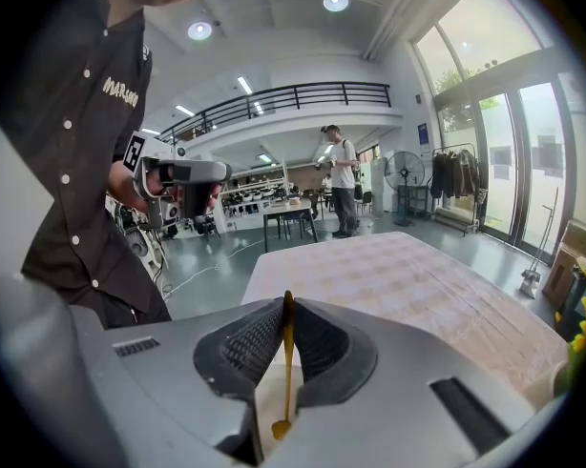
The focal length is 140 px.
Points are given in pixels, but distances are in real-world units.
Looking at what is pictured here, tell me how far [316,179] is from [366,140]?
8.013ft

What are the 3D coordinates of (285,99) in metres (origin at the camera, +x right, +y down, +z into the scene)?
(-0.164, -3.265, 2.701)

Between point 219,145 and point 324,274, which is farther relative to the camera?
point 219,145

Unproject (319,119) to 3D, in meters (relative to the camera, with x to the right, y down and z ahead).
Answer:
(0.593, -2.543, 2.655)

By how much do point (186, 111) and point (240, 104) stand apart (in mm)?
1482

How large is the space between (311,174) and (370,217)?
321.6 cm

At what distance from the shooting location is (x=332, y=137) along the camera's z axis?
1.865 meters

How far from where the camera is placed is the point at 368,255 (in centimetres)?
40.0

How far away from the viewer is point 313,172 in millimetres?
5487

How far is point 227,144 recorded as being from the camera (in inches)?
115.07

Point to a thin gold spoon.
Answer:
(287, 356)

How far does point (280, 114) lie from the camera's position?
2594mm

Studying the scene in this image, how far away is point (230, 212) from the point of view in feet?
12.655

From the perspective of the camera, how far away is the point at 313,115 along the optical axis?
259.2 cm

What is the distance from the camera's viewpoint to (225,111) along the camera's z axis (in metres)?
2.759

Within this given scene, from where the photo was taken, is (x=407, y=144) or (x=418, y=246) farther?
(x=407, y=144)

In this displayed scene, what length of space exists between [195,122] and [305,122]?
2.933 m

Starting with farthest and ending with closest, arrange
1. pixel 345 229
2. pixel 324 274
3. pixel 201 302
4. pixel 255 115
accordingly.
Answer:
pixel 255 115, pixel 345 229, pixel 201 302, pixel 324 274
